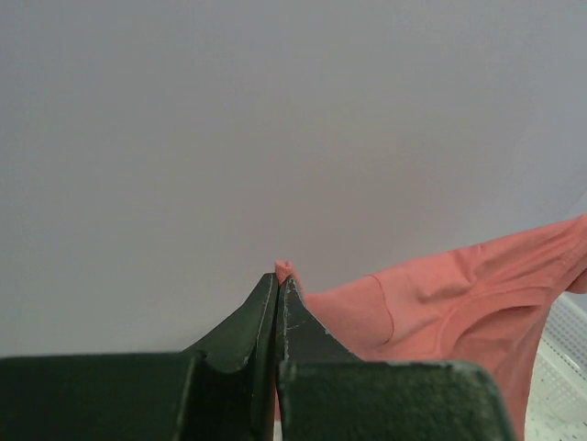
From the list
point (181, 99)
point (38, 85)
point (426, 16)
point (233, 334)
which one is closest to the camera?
point (233, 334)

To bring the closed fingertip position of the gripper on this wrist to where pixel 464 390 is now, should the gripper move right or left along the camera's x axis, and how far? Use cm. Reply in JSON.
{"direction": "right", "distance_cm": 2.3}

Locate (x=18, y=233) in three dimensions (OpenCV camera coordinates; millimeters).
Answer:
(-235, 9, 296)

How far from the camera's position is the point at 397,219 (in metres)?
0.540

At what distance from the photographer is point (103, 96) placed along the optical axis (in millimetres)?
263

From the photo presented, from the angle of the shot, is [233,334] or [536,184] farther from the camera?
[536,184]

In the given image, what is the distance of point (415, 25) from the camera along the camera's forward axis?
1.139 ft

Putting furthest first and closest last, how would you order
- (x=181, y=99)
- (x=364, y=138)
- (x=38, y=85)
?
(x=364, y=138)
(x=181, y=99)
(x=38, y=85)

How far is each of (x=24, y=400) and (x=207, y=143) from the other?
312 mm

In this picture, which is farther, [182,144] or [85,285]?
[85,285]

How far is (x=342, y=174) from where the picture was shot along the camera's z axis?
426 millimetres

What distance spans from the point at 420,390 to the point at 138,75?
296mm

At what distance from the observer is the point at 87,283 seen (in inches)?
14.12

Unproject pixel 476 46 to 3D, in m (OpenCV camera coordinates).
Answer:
(0.200, -0.200, 0.400)

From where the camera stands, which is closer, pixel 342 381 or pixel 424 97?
pixel 342 381

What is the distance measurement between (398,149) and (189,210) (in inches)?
10.27

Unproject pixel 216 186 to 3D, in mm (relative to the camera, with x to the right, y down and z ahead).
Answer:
(-82, -36, 357)

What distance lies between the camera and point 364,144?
1.355 ft

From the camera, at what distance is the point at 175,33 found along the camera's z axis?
259 mm

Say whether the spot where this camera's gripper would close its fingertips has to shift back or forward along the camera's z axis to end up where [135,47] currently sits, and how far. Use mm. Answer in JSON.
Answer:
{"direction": "forward", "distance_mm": 105}

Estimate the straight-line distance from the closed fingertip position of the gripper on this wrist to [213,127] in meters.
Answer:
0.212

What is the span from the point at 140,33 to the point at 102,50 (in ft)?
0.095

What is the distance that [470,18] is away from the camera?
14.67 inches

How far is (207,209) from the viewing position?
0.368 m

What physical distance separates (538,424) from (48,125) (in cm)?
91.6

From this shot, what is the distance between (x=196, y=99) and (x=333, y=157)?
6.54 inches

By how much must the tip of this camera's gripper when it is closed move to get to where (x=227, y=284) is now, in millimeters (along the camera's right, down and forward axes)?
(-83, 53, 310)
